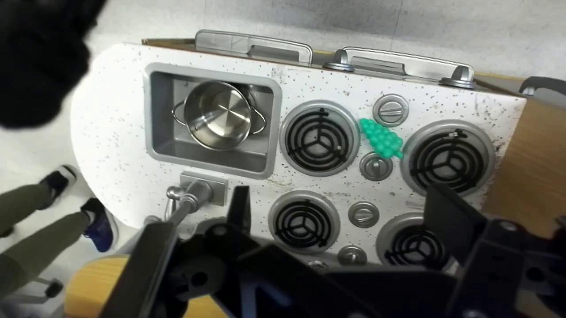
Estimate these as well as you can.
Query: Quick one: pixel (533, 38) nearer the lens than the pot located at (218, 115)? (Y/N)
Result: N.
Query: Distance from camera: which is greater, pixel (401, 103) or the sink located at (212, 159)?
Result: The farther one is the sink located at (212, 159).
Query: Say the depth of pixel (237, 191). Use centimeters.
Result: Depth: 15.0 cm.
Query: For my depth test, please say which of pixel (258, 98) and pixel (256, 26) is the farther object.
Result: Farther: pixel (256, 26)
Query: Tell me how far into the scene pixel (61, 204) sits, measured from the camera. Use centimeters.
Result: The depth is 161.1 cm.
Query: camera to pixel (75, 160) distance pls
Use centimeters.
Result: Pixel (75, 160) sits about 147.6 cm away.
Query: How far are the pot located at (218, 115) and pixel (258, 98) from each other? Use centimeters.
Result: Just about 8.3 cm.
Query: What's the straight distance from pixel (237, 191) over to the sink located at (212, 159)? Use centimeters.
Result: It's about 48.1 cm.
